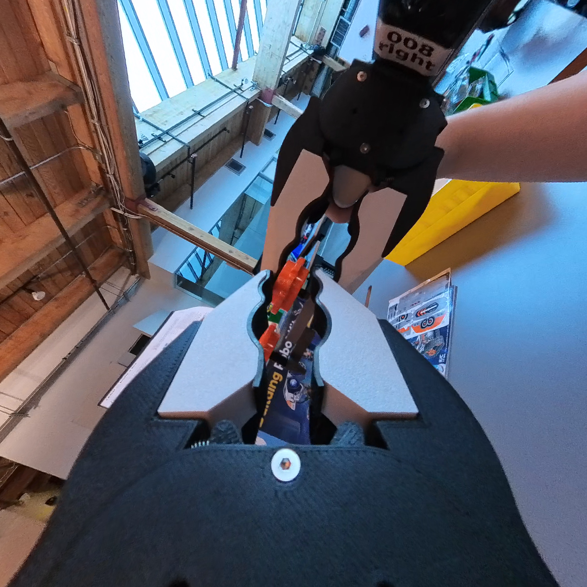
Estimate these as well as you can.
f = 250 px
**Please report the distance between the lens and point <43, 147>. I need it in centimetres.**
239.2 centimetres

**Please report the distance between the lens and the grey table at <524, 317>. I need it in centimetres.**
30.2 centimetres

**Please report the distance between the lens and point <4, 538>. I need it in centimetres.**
409.5 centimetres

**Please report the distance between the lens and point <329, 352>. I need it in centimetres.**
8.1 centimetres

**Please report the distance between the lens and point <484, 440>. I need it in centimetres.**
5.8 centimetres

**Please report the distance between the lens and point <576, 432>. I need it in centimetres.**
21.5 centimetres

